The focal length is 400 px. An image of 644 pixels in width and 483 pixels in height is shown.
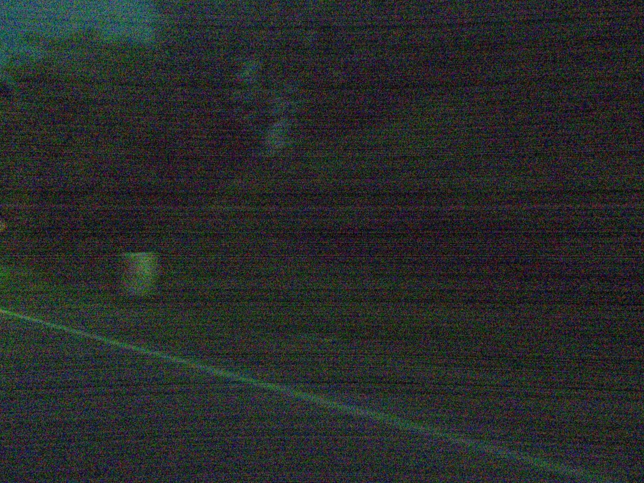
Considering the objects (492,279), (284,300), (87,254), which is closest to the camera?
(492,279)

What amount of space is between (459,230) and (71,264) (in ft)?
68.4

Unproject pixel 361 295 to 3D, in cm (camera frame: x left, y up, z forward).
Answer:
(-78, -104, 792)

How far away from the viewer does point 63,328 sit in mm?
7694

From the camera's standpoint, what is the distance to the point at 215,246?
14853 millimetres

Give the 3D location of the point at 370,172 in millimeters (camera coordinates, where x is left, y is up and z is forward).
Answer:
(-1021, 1388, 8447)

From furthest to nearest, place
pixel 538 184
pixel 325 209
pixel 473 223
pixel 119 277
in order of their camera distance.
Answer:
pixel 119 277 > pixel 325 209 > pixel 473 223 > pixel 538 184

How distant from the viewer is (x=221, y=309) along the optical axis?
29.7 ft

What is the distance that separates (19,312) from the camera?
9.90 m

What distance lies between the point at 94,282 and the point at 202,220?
4.96m

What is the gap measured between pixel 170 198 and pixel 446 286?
15723 mm

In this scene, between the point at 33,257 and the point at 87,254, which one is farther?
the point at 33,257

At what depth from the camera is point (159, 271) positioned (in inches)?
525

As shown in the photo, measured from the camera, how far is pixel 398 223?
874 centimetres

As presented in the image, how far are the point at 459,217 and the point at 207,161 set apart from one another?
14.7 m

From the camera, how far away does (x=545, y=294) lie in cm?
676

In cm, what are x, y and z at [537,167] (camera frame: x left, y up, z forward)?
(-333, 110, 634)

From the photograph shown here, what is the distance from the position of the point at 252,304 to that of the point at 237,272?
9.70ft

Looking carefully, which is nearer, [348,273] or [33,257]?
[348,273]

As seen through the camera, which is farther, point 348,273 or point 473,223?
point 348,273

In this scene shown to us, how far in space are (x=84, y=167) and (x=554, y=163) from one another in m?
13.6

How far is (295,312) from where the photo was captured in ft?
26.2

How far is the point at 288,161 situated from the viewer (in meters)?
13.3
